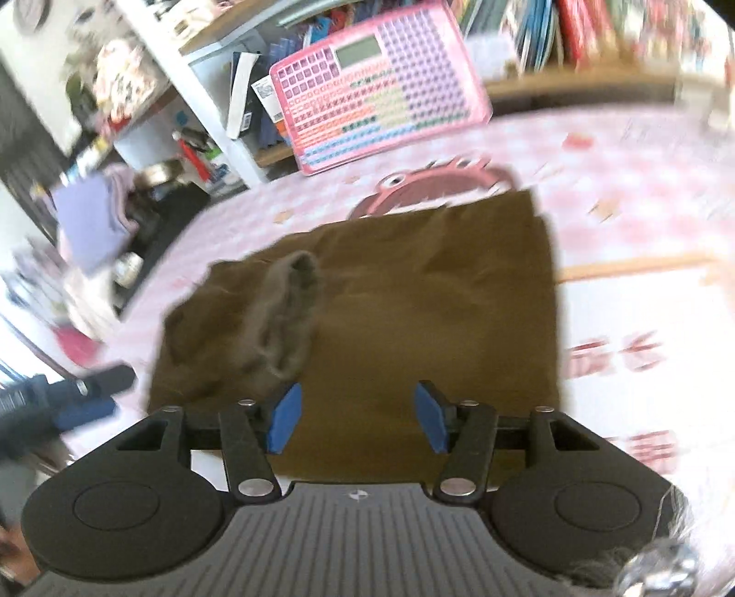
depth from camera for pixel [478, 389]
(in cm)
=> 17.9cm
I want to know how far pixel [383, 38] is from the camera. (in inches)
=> 15.6in
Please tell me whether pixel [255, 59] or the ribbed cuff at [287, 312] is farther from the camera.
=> Pixel [255, 59]
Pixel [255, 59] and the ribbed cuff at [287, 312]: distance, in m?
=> 0.467m
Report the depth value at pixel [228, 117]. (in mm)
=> 547mm
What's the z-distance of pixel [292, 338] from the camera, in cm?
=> 25.8cm
